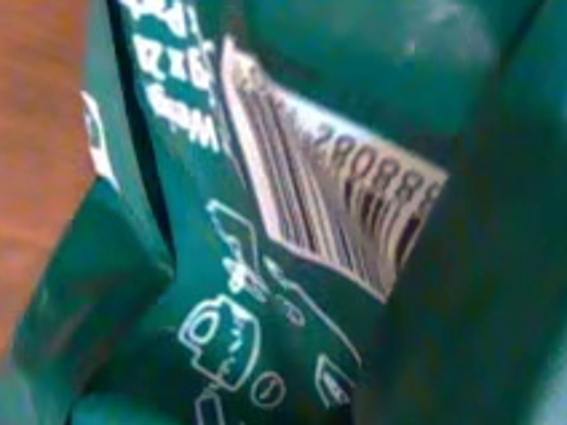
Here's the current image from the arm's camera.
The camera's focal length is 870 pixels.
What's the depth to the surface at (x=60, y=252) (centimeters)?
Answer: 13.8
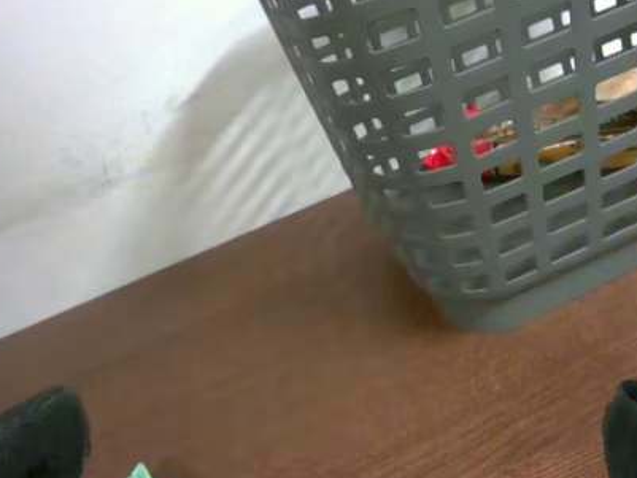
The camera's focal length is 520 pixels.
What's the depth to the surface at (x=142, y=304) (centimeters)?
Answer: 57.9
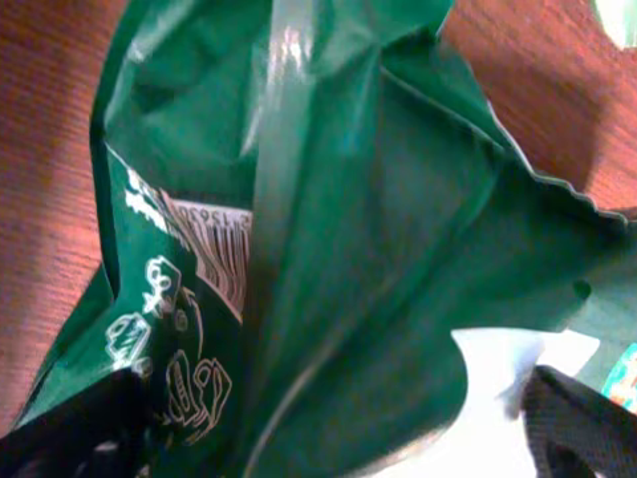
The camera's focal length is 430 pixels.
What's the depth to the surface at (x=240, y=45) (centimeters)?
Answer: 10.8
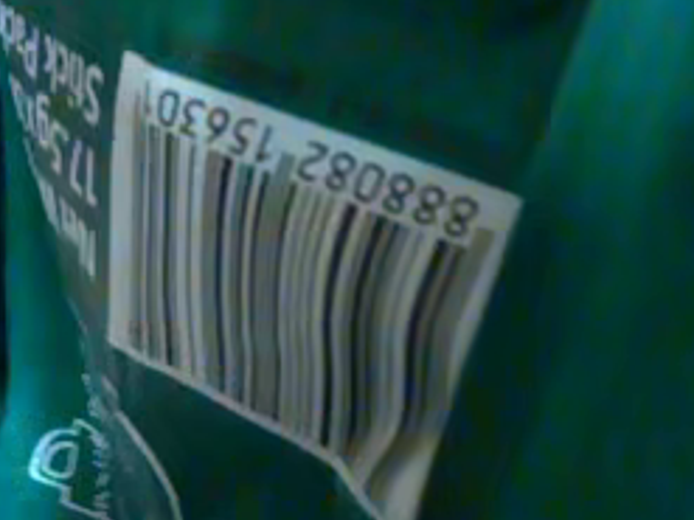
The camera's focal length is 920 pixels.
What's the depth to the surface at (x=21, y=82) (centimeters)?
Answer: 9.6
